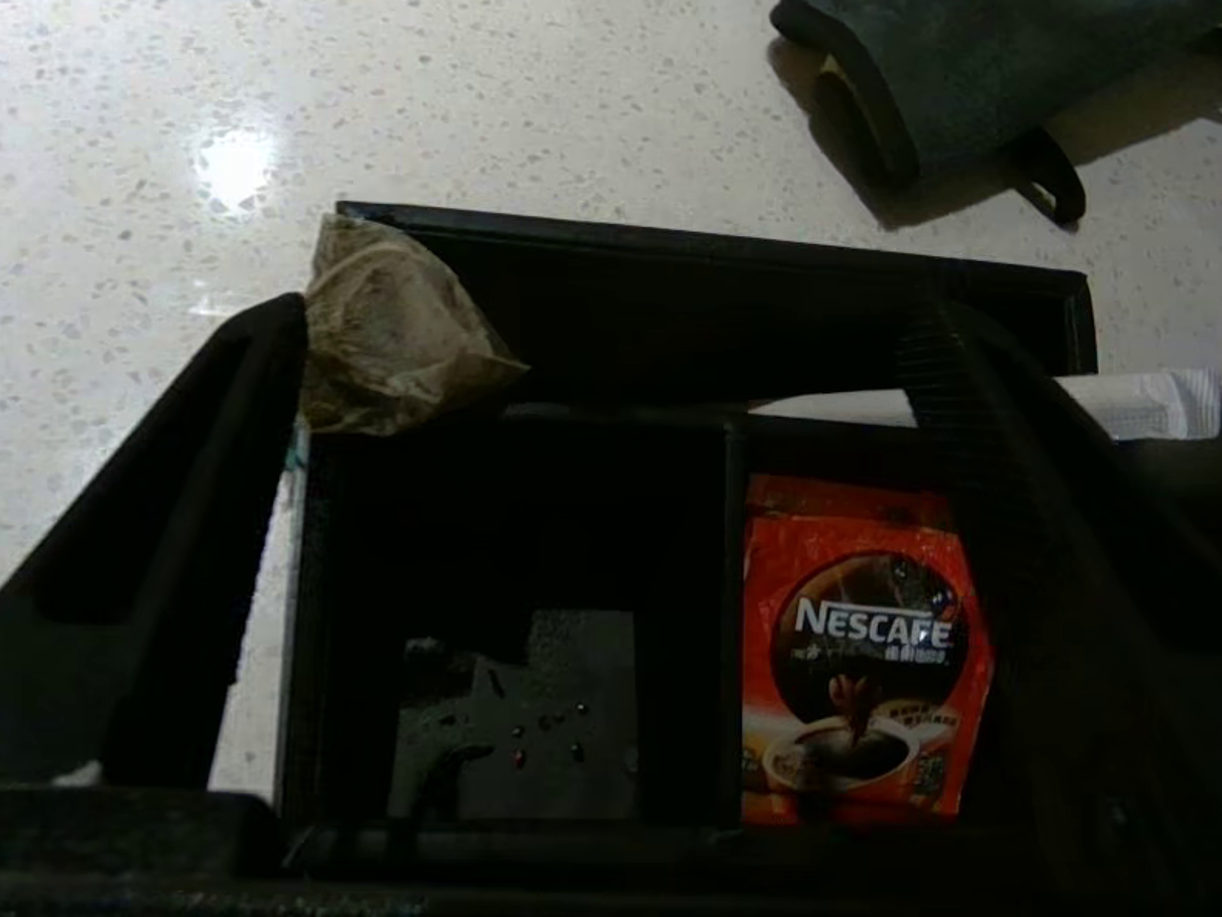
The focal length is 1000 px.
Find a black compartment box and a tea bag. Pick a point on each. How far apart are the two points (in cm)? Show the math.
Black compartment box: pixel (712, 269), depth ~ 20.1 cm
Tea bag: pixel (386, 332), depth ~ 16.8 cm
Offset across the image ~ 6.3 cm
Depth offset = 20.1 - 16.8 = 3.3 cm
Straight-line distance = sqrt(offset across the image**2 + depth offset**2) = sqrt(6.3**2 + 3.3**2) = 7.1 cm
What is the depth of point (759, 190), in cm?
32.9
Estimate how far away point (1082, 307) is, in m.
0.212
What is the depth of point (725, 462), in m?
0.193
